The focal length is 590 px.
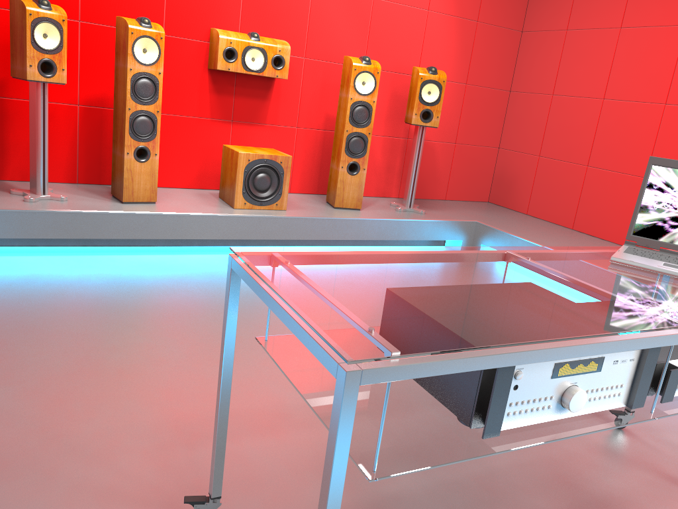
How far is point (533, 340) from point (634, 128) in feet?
12.4

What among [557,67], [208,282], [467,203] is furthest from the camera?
[467,203]

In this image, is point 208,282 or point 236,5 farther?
point 236,5

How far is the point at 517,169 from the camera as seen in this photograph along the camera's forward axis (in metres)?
5.14

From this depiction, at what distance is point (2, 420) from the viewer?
1.70 metres

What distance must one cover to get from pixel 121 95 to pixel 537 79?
3351 mm

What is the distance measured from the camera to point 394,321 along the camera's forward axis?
96 cm

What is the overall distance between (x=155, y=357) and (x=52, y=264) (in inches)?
47.2

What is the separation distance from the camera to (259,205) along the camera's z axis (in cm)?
379

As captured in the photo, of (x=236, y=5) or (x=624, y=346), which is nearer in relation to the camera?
(x=624, y=346)

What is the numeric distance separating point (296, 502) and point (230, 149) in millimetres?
2660

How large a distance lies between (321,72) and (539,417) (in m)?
3.70

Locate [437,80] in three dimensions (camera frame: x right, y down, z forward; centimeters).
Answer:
(70, -124, 418)

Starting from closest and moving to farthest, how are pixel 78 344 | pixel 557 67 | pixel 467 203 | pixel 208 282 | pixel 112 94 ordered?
1. pixel 78 344
2. pixel 208 282
3. pixel 112 94
4. pixel 557 67
5. pixel 467 203

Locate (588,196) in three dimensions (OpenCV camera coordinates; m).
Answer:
(1.91, -0.44, 4.48)

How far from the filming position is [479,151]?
5240mm

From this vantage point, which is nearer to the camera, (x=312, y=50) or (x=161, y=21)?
(x=161, y=21)

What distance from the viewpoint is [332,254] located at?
4.27ft

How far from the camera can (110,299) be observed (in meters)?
2.69

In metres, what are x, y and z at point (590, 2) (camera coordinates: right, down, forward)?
(1.91, -1.91, 4.46)

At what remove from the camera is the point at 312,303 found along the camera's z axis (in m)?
0.99

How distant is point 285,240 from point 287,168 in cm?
49

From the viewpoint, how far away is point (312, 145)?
450cm
